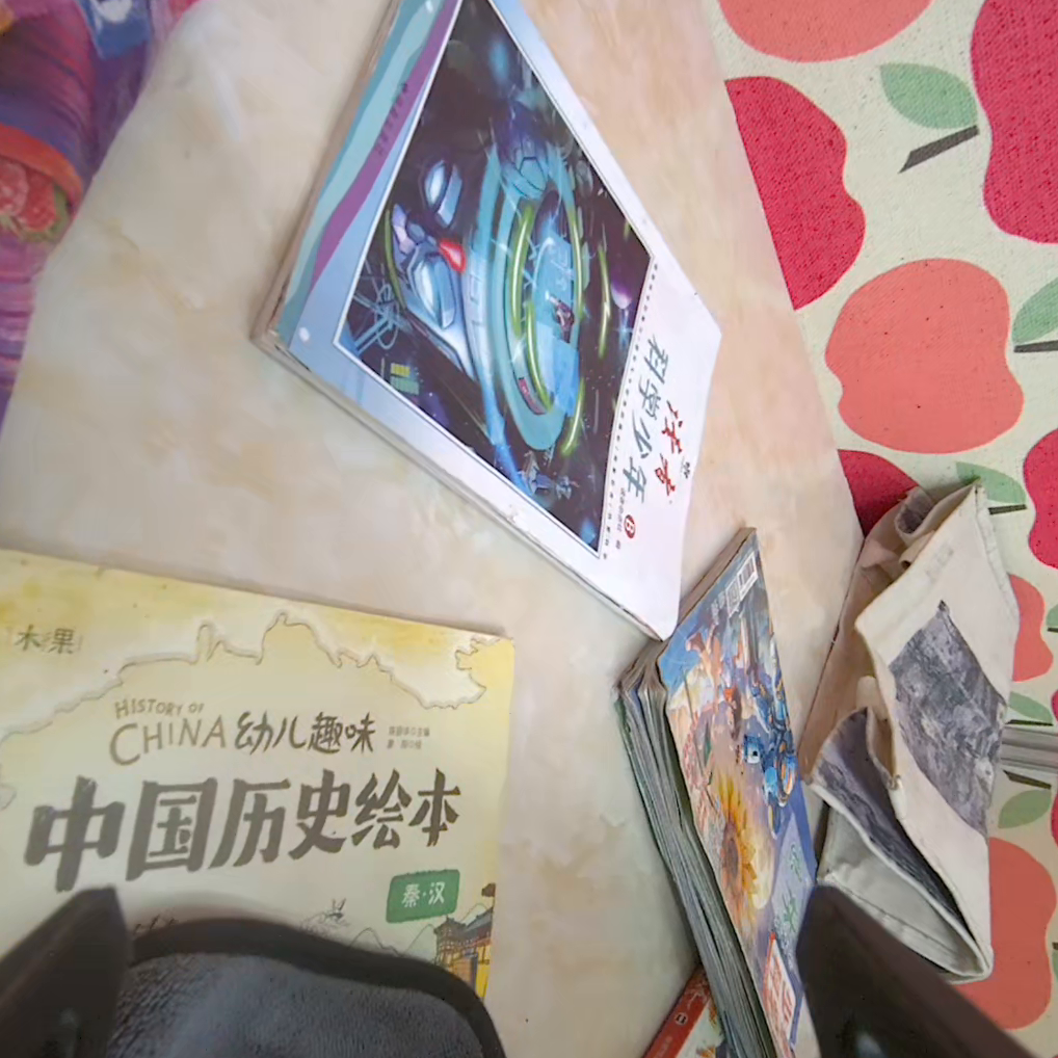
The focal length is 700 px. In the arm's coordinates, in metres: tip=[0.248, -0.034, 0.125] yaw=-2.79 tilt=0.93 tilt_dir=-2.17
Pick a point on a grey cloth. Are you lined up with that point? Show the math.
Grey cloth: at (235, 1029)
Going straight down, the gripper lands at: (124, 747)
Gap right in the image ≈ 0.024 m
Gap up in the image ≈ -0.073 m
Image right, in the arm's axes = (cos(yaw), sin(yaw)) = (cos(-2.79), sin(-2.79)) = (-0.939, -0.344)
Image up, in the arm's axes = (-sin(yaw), cos(yaw)) = (0.344, -0.939)
Move = gap right × image right + gap up × image up = 0.024 × (-0.939, -0.344) + (-0.073) × (0.344, -0.939) = (-0.048, 0.060) m
New position = tip + move = (0.248, -0.034) + (-0.048, 0.060) = (0.200, 0.026) m
Length of the move = √((-0.048)² + 0.060²) = 0.077 m
Lined up (within 0.02 m)? 0.077 ≥ 0.02, so no
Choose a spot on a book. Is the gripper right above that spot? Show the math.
Book: at (484, 306)
Going straight down, the gripper lands at: (124, 747)
Gap right in the image ≈ 0.133 m
Gap up in the image ≈ 0.131 m
Image right, in the arm's axes = (cos(yaw), sin(yaw)) = (cos(-2.79), sin(-2.79)) = (-0.939, -0.344)
Image up, in the arm's axes = (-sin(yaw), cos(yaw)) = (0.344, -0.939)
Move = gap right × image right + gap up × image up = 0.133 × (-0.939, -0.344) + 0.131 × (0.344, -0.939) = (-0.080, -0.169) m
New position = tip + move = (0.248, -0.034) + (-0.080, -0.169) = (0.168, -0.203) m
Length of the move = √((-0.080)² + (-0.169)²) = 0.187 m
Lined up (within 0.02 m)? 0.187 ≥ 0.02, so no
